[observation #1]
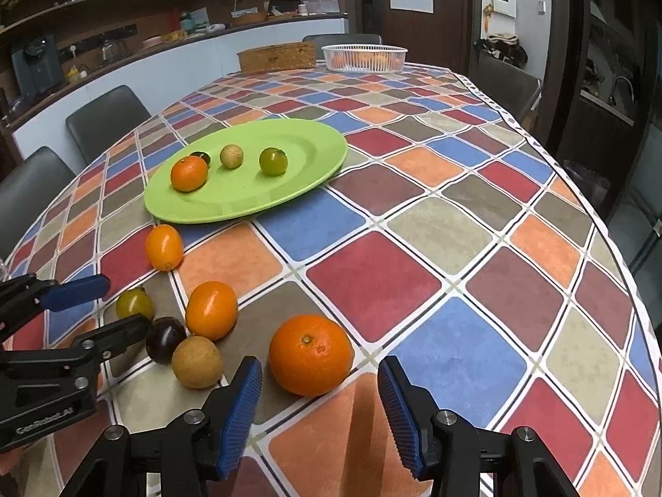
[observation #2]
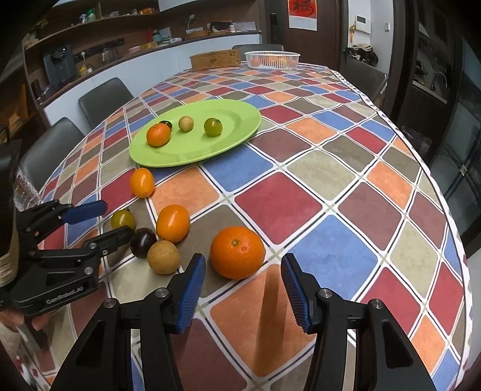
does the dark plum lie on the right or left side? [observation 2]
left
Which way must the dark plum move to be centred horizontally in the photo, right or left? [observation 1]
right
